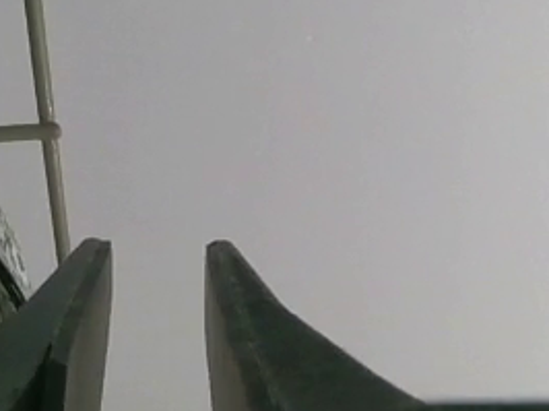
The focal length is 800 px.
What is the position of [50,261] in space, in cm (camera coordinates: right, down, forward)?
(-10.1, 2.5, 35.7)

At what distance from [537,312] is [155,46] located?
242mm

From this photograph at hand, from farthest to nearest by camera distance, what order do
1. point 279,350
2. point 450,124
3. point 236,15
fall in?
point 450,124 → point 236,15 → point 279,350

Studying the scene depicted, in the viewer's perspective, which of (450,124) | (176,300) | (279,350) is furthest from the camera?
(176,300)

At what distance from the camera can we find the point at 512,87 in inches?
13.78

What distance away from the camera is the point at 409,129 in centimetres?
35.3

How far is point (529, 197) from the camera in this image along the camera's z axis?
38.6cm

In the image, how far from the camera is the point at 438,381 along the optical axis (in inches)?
17.29

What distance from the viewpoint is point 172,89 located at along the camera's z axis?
1.061 feet

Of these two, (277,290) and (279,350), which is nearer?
(279,350)

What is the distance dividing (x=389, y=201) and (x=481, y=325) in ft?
0.318

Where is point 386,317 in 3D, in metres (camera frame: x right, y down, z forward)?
(0.054, 0.054, 0.409)

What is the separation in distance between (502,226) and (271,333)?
309 mm

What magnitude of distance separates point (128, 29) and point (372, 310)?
0.611 ft

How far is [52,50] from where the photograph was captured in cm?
30.6

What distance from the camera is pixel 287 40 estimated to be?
32.1 centimetres

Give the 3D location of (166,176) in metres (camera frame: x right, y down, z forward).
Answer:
(-0.047, -0.013, 0.343)

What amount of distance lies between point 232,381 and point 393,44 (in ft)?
0.823

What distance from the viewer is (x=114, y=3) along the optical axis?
0.986ft

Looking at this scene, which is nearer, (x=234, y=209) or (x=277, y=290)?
(x=234, y=209)

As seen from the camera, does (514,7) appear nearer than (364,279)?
Yes

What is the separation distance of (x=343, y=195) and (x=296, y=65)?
0.223 ft

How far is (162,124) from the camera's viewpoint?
331 mm
